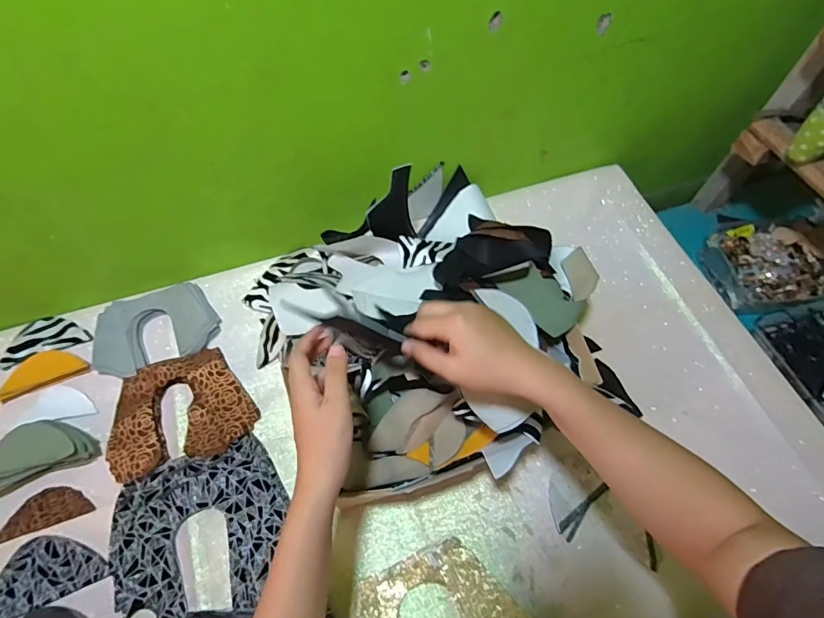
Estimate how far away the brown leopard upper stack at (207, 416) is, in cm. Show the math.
Opposite edges: (106, 460), (259, 411)
Physical size ≈ 20.7 cm
Size in pixels = √((259 - 106)² + (460 - 411)²) = 161 px
Focal length ≈ 460 px
Depth = focal length · physical size / size in pixels = 460 · 20.7 / 161 = 59.1 cm
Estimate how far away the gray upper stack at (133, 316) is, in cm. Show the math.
Opposite edges: (91, 362), (219, 316)
Physical size ≈ 19.1 cm
Size in pixels = √((219 - 91)² + (362 - 316)²) = 136 px
Depth = focal length · physical size / size in pixels = 460 · 19.1 / 136 = 64.6 cm
